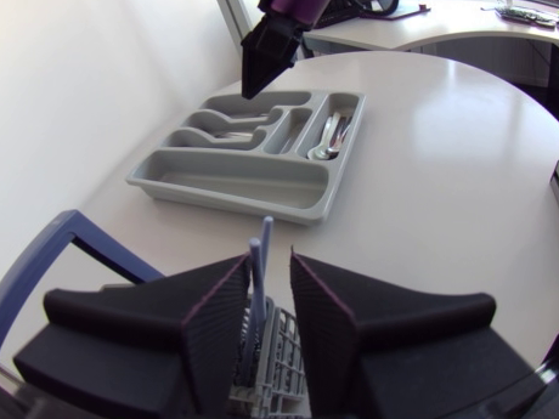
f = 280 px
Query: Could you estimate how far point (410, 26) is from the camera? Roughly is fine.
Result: Estimated at 0.78 m.
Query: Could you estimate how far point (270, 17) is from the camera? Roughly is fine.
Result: Estimated at 0.20 m.
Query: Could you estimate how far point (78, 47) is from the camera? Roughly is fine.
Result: Estimated at 0.46 m.
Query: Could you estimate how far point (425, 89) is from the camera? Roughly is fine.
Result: Estimated at 0.45 m.
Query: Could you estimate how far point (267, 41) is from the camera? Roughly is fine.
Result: Estimated at 0.18 m.
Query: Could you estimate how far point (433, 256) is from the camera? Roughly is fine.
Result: Estimated at 0.25 m.
